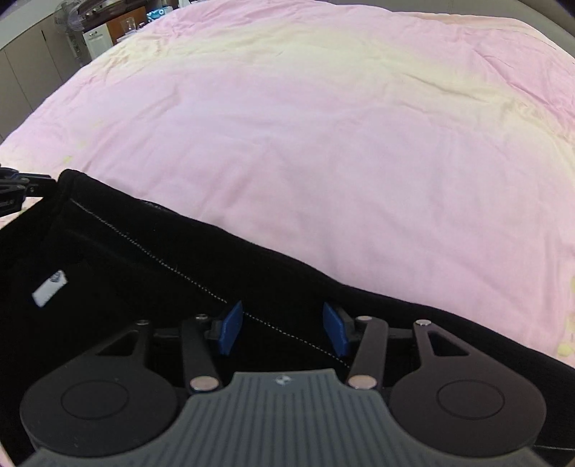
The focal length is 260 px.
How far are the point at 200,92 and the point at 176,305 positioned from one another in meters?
0.294

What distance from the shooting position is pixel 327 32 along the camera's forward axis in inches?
15.70

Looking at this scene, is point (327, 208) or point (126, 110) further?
point (126, 110)

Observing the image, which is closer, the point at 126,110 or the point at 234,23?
the point at 126,110

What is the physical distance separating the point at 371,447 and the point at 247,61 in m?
0.457

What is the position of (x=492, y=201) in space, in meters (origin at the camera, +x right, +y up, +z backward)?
(0.190, 0.036, -0.188)

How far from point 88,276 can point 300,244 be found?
157mm

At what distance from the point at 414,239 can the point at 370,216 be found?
3.7 cm

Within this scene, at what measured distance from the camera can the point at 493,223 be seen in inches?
6.99

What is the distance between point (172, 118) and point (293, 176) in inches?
7.32

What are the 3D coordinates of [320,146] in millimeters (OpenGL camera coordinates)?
(34, 86, -233)

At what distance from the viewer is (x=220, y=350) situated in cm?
8.7

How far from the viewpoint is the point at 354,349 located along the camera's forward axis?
0.287 ft

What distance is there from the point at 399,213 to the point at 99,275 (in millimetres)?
225

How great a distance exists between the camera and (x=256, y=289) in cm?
14.3

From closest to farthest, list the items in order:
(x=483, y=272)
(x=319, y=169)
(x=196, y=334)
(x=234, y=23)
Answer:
(x=196, y=334) → (x=483, y=272) → (x=319, y=169) → (x=234, y=23)

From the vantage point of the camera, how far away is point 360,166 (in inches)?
8.56

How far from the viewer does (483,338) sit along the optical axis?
114mm

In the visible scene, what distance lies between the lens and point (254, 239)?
188 millimetres

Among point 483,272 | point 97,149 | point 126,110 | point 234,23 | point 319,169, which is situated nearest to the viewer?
point 483,272

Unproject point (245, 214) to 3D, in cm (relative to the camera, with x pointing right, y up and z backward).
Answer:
(-2.8, 2.1, -20.0)

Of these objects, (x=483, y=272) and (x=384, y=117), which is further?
(x=384, y=117)

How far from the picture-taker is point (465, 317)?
0.474ft
